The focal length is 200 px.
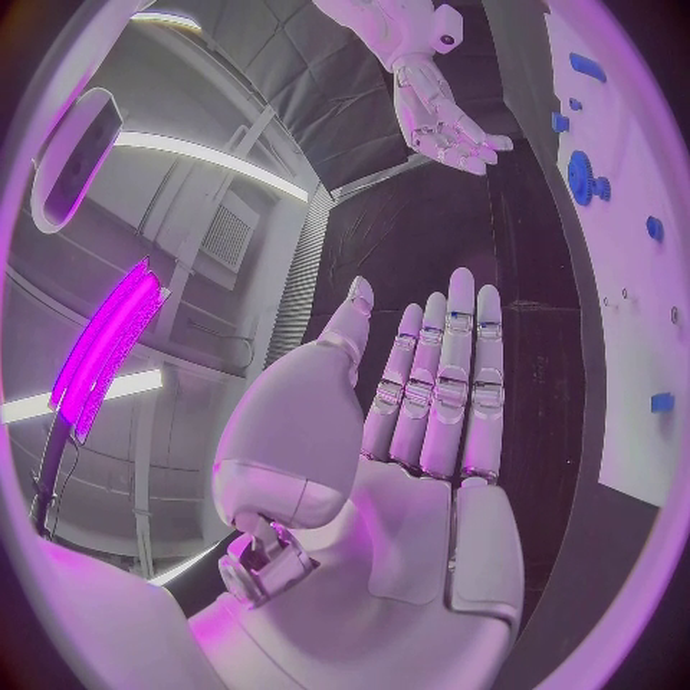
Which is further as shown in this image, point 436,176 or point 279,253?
point 279,253

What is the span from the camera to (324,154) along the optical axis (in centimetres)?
105.3

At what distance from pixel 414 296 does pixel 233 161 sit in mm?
1458

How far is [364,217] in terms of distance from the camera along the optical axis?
1134 millimetres

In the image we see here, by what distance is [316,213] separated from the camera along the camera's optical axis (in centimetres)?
160.3

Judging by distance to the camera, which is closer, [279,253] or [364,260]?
[364,260]

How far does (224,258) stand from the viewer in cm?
164.7

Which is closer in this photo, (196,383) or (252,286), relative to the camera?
(196,383)

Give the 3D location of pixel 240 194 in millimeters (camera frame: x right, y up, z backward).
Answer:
(-1124, 1305, -1625)

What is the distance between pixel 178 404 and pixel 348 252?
5.838 feet

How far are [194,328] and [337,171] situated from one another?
1.654 meters

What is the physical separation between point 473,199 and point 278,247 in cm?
186.5

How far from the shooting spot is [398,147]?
93.5 cm

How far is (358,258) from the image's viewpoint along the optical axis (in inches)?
43.06

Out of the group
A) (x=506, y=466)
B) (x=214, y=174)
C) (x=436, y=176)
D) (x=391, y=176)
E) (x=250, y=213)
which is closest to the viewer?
(x=506, y=466)

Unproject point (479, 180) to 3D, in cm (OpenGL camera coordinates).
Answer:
(63.7, 65.3, -67.4)

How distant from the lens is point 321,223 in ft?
4.940

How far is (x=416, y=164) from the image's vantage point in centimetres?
95.7

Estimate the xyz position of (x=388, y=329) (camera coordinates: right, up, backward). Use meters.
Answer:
(0.188, 0.070, -0.865)

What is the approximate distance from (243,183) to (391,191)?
64.04 inches

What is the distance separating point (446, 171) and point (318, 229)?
1.060 metres

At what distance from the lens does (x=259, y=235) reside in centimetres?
186.7

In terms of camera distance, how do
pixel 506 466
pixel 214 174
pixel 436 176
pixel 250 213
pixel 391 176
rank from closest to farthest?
pixel 506 466, pixel 436 176, pixel 391 176, pixel 214 174, pixel 250 213
